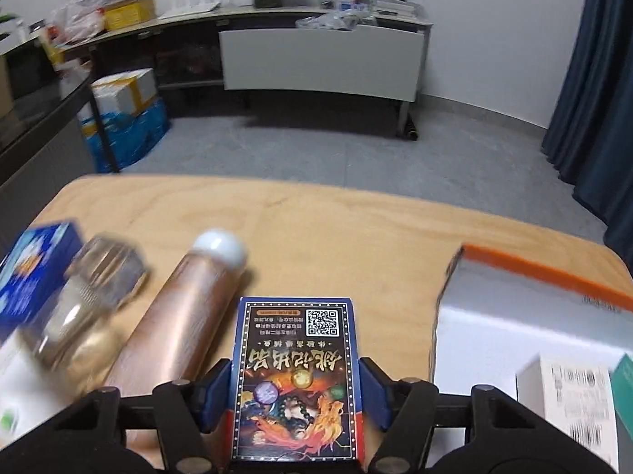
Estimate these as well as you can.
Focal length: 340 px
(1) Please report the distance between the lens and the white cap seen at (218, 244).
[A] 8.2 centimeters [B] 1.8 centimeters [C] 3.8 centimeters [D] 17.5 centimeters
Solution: D
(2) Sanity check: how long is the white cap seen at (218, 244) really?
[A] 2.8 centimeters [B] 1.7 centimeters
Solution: A
